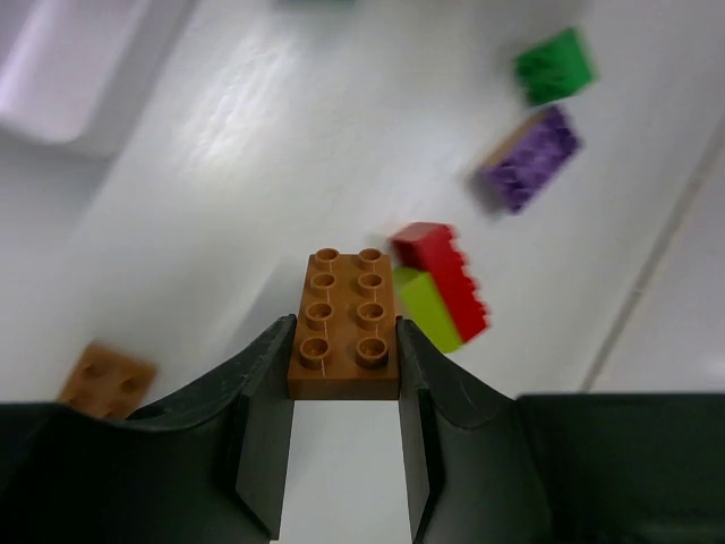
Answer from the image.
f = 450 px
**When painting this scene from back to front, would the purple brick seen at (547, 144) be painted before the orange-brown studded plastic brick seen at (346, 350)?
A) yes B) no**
A) yes

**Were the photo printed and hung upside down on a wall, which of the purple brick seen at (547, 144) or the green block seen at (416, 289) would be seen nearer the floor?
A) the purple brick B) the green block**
A) the purple brick

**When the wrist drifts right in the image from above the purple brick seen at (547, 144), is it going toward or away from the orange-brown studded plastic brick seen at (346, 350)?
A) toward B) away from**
B) away from

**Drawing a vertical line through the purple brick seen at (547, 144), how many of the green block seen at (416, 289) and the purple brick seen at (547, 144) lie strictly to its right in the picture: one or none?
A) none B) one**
A) none

